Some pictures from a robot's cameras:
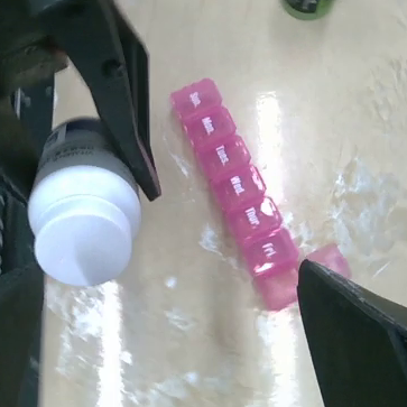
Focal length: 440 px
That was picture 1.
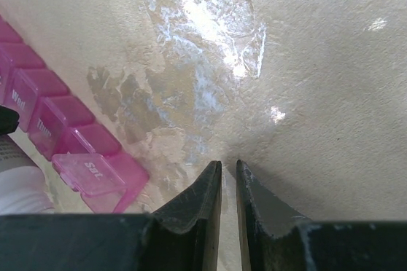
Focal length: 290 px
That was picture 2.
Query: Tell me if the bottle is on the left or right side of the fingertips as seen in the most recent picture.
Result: Left.
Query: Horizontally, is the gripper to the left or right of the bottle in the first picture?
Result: Right.
